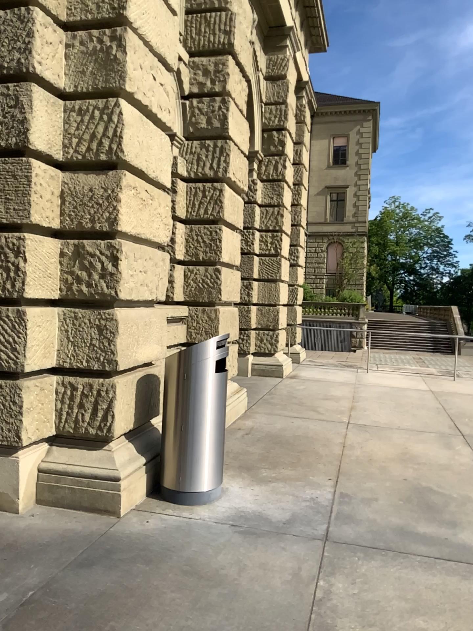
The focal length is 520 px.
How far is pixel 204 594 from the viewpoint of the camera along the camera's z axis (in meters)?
2.68

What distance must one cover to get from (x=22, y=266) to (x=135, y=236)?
2.79 ft

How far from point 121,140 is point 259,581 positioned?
10.1 feet

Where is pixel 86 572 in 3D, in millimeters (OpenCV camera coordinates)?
(-820, 1445, 2850)

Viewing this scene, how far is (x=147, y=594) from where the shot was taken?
2.65m

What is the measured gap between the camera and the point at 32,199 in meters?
3.61

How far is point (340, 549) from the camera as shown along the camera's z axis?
124 inches

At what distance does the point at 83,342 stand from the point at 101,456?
0.84m

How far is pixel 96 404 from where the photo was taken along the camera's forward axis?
3.85m

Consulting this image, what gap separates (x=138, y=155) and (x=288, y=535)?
2895mm

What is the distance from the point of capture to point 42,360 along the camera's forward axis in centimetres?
377

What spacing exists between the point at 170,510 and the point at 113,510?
396 mm

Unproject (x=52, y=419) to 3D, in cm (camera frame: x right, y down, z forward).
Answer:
(-136, 81, 383)

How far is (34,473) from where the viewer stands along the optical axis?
3709 mm

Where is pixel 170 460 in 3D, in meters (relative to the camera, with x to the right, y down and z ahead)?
(-0.50, 1.15, 3.92)

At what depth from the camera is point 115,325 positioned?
153 inches

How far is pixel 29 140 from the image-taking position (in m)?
3.67
